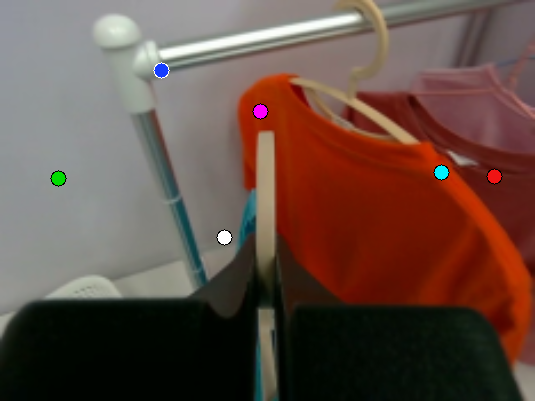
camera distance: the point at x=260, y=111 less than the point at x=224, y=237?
Yes

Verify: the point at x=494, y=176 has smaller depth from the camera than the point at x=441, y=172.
No

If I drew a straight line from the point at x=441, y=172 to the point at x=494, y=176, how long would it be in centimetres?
18.5

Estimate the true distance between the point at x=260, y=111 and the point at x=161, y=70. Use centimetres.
21.9

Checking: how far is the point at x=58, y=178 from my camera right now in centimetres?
51.7

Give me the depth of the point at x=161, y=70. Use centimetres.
23.4

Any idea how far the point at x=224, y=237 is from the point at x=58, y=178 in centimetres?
34.8

